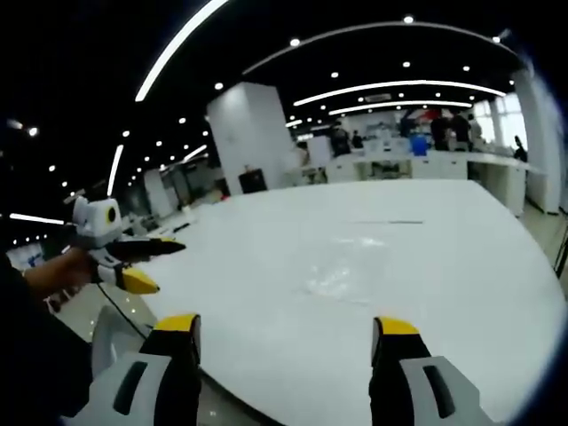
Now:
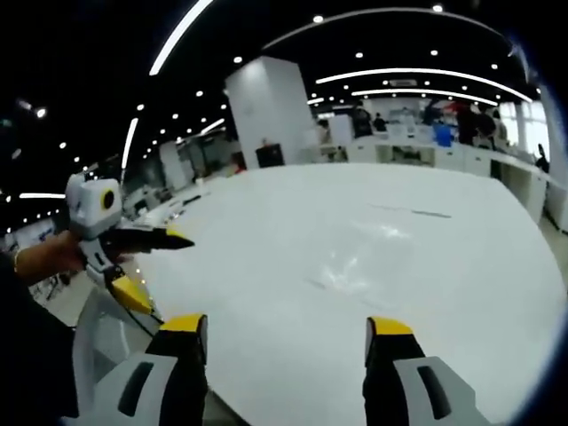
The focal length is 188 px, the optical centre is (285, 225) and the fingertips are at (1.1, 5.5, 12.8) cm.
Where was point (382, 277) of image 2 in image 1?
[364, 282]
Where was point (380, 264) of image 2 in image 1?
[362, 270]
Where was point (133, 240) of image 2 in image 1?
[133, 252]
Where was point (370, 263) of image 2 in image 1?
[353, 271]
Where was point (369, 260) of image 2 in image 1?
[352, 269]
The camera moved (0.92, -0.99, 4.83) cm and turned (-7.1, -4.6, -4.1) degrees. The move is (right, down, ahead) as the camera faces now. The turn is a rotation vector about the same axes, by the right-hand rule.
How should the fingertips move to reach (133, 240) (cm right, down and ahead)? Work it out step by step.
Same point in image 1: (133, 252)
Lens distortion: too large to triangulate
Depth by eye ≈ 20.7 cm
Right of the camera ≈ -22.0 cm
Down from the camera ≈ 2.2 cm
From the fingertips = (right, down, depth) − fingertips = (-22.0, 2.2, 20.7) − (1.1, 5.5, 12.8) = (-23.1, -3.3, 7.9) cm
Between the fingers? no
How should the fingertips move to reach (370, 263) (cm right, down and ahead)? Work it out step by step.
Same point in image 1: (353, 271)
Lens distortion: too large to triangulate
Depth by eye ≈ 32.5 cm
Right of the camera ≈ 16.1 cm
Down from the camera ≈ 7.0 cm
From the fingertips = (right, down, depth) − fingertips = (16.1, 7.0, 32.5) − (1.1, 5.5, 12.8) = (15.0, 1.5, 19.7) cm
Between the fingers? no
